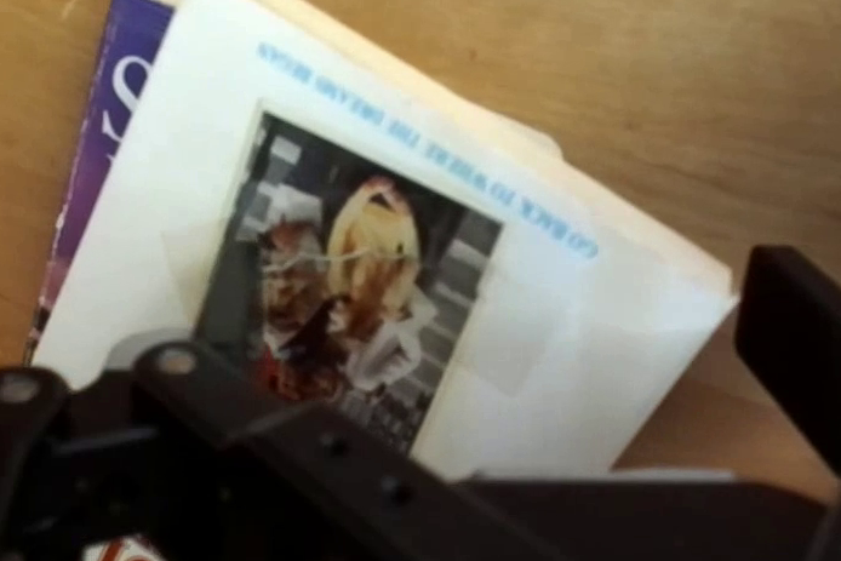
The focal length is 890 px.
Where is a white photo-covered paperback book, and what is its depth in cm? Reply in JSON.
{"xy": [337, 227], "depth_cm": 15.7}
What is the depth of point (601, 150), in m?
0.185
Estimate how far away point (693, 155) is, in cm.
17.7
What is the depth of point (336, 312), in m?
0.160
